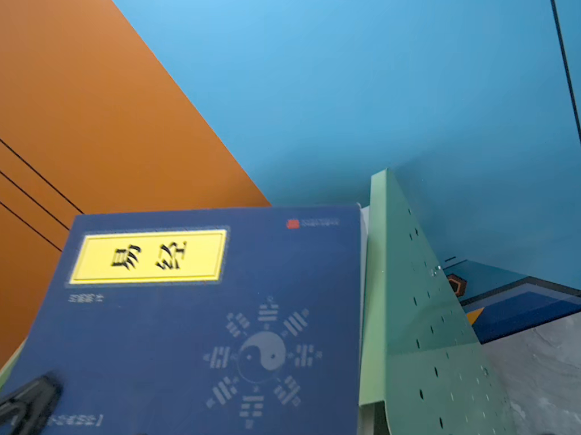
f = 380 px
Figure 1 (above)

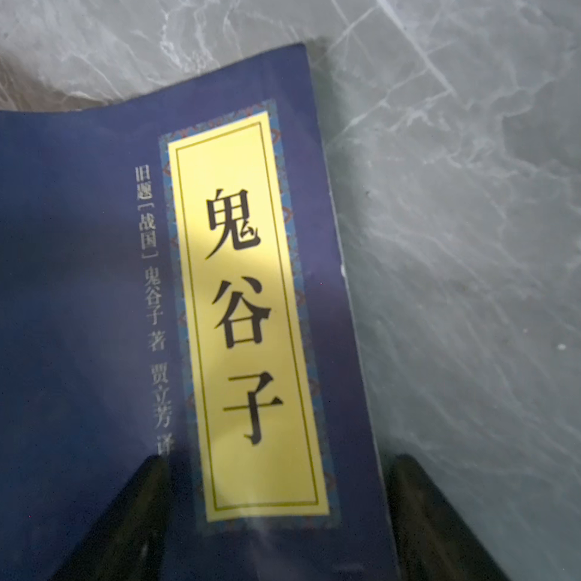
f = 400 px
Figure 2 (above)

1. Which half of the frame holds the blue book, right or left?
left
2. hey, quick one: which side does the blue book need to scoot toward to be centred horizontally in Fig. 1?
right
